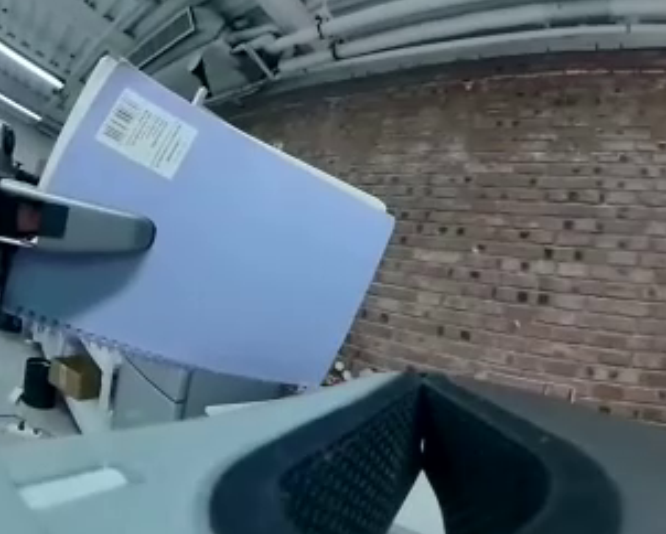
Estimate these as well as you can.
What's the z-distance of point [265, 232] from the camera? about 24.8cm
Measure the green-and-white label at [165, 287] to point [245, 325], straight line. green-and-white label not found
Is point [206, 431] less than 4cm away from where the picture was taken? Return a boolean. false
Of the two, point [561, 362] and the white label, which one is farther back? point [561, 362]
